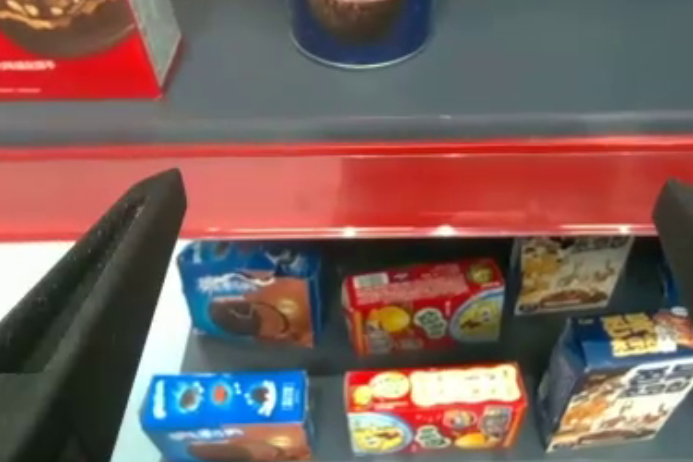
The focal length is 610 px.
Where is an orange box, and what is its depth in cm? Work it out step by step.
Position in the image: (431, 409)
Endpoints: (348, 413), (525, 404)
Apparent size = sqrt((525 - 348)**2 + (413 - 404)**2) = 177 px
True size ~ 15.4 cm
Distance from the camera = focal length * true size / apparent size = 610 * 15.4 / 177 = 53.1 cm
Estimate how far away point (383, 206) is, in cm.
25.6
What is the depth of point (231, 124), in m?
0.252
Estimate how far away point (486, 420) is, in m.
0.541
